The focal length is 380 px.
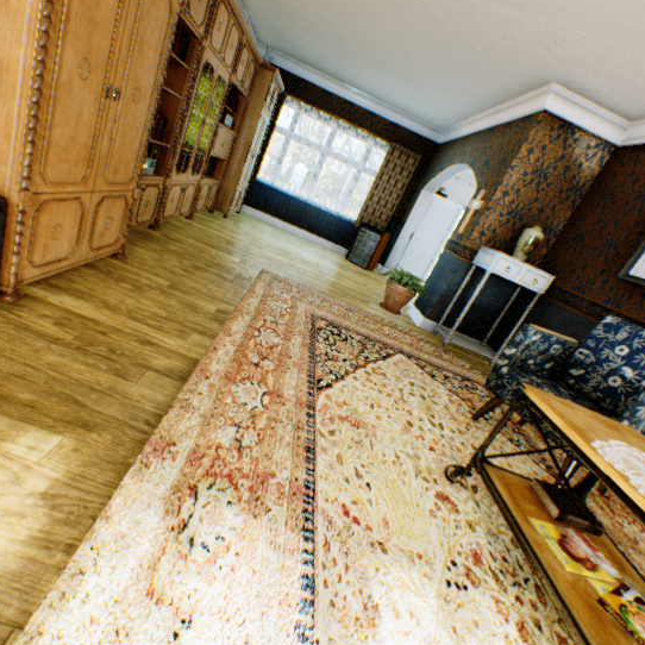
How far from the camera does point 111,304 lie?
2463 mm

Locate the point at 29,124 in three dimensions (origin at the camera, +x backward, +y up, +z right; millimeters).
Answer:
(-1734, 925, -1377)

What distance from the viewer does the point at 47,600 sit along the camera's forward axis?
90cm

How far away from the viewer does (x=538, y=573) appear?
1.50m

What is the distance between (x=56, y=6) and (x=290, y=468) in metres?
2.30

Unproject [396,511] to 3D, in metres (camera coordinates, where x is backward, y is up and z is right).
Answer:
(-1.78, -0.89, 0.34)

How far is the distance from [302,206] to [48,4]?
7537 millimetres

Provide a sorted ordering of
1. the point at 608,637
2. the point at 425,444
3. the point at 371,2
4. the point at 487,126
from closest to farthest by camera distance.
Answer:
1. the point at 608,637
2. the point at 425,444
3. the point at 371,2
4. the point at 487,126

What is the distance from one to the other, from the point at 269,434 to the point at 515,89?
5464 mm

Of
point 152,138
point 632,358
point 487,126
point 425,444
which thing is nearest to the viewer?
point 425,444

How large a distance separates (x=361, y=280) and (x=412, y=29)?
3720 mm

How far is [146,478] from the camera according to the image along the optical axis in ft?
4.43

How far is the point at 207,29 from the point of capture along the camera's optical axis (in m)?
3.93

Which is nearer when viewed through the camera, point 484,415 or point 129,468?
point 129,468

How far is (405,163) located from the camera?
8.64 meters

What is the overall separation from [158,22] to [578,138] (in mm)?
4823

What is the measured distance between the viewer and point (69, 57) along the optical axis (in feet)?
6.03

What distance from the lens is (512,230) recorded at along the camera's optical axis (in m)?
5.26

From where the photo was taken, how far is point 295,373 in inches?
104

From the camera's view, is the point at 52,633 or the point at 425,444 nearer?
the point at 52,633

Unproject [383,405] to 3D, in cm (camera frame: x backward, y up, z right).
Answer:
(-276, -60, 43)

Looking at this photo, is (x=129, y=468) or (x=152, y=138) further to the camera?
(x=152, y=138)

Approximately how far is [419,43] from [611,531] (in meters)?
5.44
